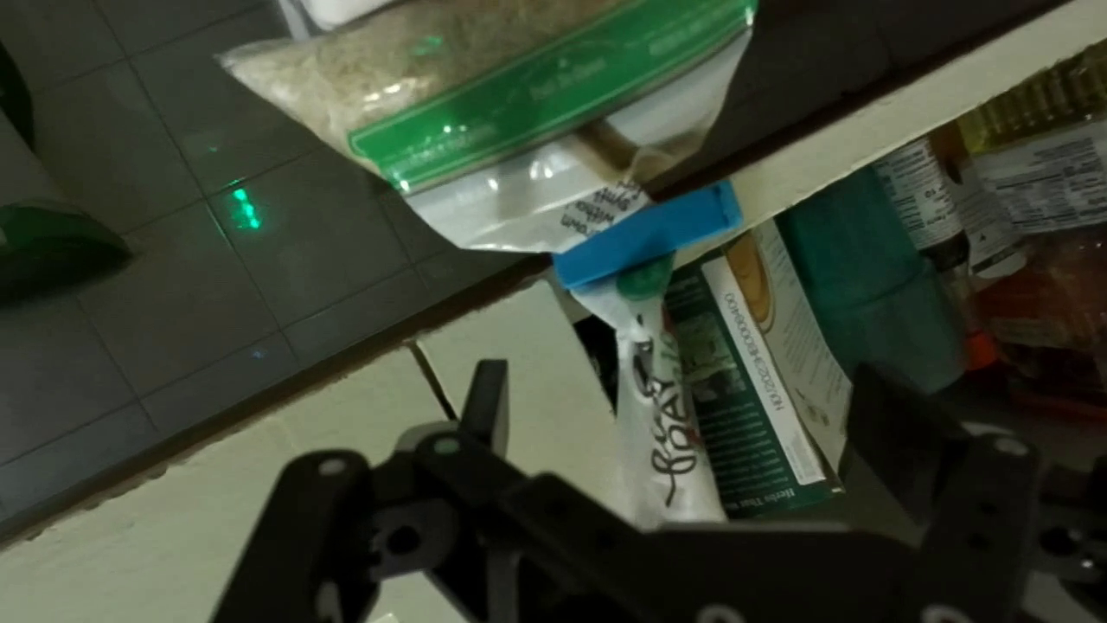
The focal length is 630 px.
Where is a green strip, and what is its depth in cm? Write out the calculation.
Pixel: (609, 61)
Edge pixels: (540, 48), (577, 126)
Size in the image = √((577 − 540)² + (126 − 48)²) = 86 px
True size ≈ 1.9 cm
Distance from the camera = focal length × true size ÷ size in the image = 630 × 1.9 ÷ 86 = 13.9 cm
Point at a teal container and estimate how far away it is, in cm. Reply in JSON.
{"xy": [886, 312], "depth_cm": 35.3}
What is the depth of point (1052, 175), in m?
0.351
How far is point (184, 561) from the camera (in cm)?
17.9
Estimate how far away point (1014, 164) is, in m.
0.365
